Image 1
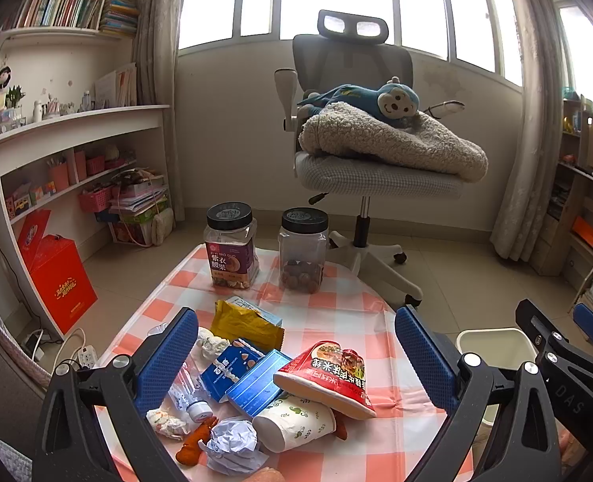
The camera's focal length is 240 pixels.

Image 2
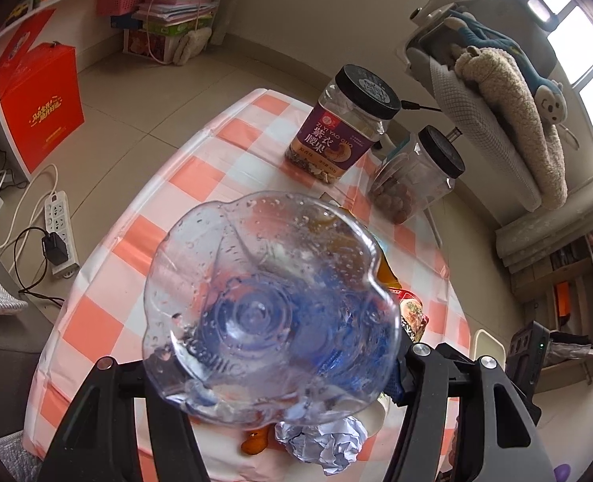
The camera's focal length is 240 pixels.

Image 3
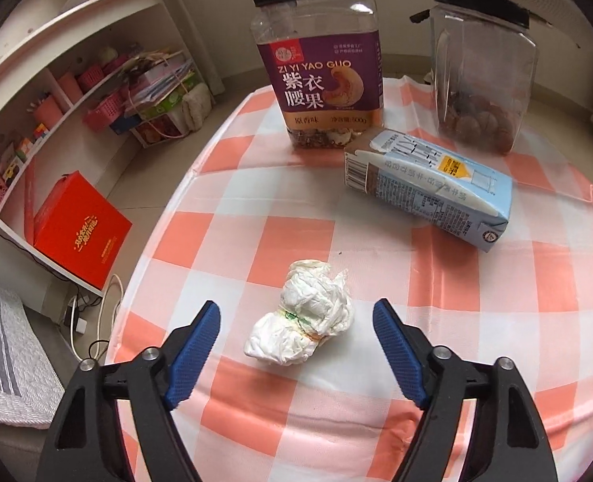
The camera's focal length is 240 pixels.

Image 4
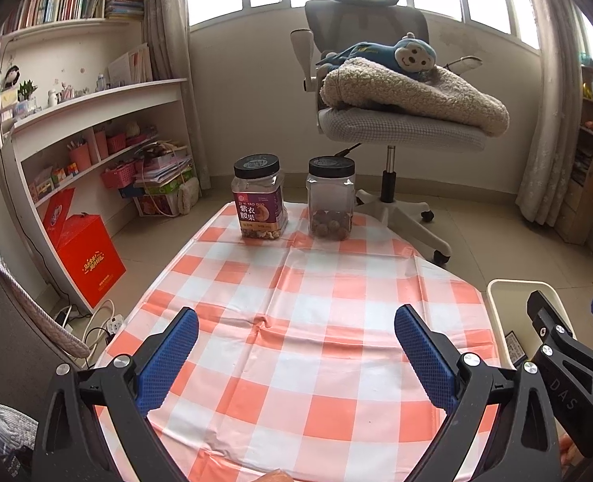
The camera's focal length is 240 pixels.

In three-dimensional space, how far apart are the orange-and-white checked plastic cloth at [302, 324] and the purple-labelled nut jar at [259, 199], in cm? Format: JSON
{"answer_cm": 25.5}

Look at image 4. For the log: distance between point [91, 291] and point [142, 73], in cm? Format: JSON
{"answer_cm": 117.5}

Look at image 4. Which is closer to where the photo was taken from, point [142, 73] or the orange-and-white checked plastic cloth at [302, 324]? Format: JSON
{"answer": "orange-and-white checked plastic cloth at [302, 324]"}

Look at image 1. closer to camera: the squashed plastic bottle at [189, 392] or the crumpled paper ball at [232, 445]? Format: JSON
{"answer": "crumpled paper ball"}

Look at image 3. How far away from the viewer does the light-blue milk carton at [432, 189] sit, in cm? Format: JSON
{"answer_cm": 12.9}

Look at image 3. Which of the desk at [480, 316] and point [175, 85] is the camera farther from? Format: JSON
{"answer": "point [175, 85]"}

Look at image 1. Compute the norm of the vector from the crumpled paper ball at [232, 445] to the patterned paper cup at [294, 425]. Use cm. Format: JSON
{"answer_cm": 7.0}

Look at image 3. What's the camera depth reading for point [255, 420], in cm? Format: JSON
{"answer_cm": 12.0}

